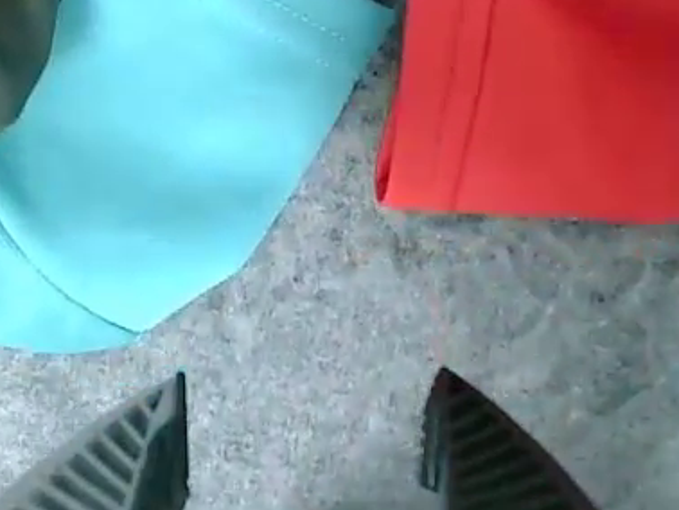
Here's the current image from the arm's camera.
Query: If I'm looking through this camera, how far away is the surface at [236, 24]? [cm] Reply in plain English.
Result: From the lens, the surface at [236, 24] is about 18.3 cm away.
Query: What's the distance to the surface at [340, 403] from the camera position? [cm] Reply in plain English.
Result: The range from the camera to the surface at [340, 403] is 22.3 cm.
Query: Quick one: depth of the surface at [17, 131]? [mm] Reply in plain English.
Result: Measured from the camera, the surface at [17, 131] is 179 mm away.
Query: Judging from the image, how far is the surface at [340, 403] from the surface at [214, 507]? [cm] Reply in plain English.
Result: The surface at [214, 507] lies at a distance from the surface at [340, 403] of about 4.7 cm.
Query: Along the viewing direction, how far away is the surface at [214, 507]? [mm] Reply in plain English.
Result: Looking through the camera, the surface at [214, 507] is about 227 mm away.
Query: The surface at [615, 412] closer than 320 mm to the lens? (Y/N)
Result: Y.
